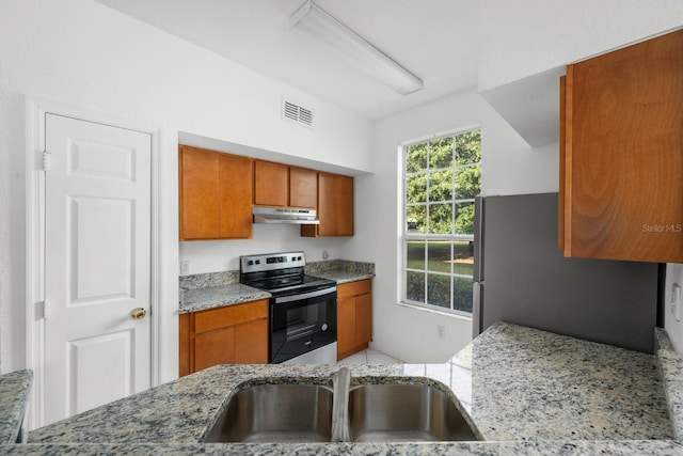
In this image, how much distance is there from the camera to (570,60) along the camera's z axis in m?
0.94

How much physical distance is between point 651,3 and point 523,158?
161 centimetres

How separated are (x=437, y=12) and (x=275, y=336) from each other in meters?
2.53

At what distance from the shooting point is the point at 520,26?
1021mm

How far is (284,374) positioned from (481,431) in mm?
603

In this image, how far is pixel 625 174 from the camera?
34.0 inches

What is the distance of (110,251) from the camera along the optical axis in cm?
174

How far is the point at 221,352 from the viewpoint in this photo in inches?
85.6

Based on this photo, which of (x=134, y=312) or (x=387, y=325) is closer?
(x=134, y=312)

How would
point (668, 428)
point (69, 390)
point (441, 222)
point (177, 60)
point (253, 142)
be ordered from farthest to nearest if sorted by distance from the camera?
point (441, 222) > point (253, 142) > point (177, 60) > point (69, 390) > point (668, 428)

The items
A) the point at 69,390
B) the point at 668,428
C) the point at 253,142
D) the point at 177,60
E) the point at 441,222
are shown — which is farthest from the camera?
the point at 441,222

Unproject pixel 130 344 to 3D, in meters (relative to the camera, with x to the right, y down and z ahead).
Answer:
(-1.29, 0.71, 1.81)

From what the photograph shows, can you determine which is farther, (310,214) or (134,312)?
(310,214)

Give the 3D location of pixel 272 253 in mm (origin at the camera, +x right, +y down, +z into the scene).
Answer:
(-734, 273, 3143)

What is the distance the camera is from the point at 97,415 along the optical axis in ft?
2.56

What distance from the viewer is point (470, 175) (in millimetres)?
2713

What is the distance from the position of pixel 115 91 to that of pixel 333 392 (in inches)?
79.1

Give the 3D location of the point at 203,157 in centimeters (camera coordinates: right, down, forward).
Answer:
(-109, -56, 233)

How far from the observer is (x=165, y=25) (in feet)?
6.00

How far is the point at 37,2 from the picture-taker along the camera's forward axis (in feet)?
4.87

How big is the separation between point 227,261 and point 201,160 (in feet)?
3.24

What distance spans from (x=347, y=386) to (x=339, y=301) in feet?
7.04

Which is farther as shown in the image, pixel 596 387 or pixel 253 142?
pixel 253 142
